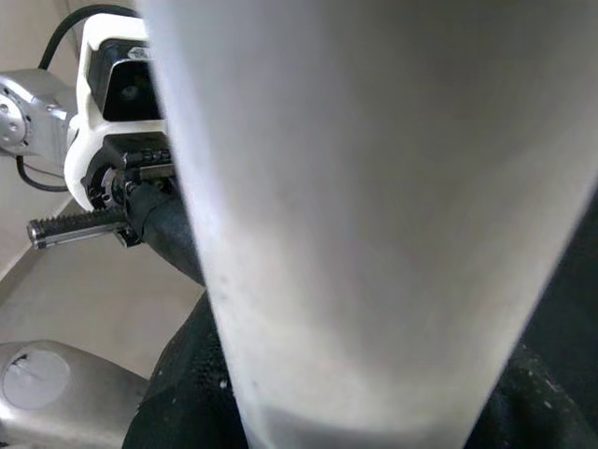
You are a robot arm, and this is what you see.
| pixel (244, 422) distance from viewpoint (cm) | 6.3 |
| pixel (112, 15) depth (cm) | 17.0 |
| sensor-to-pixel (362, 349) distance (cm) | 5.7 |
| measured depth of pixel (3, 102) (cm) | 26.4 |
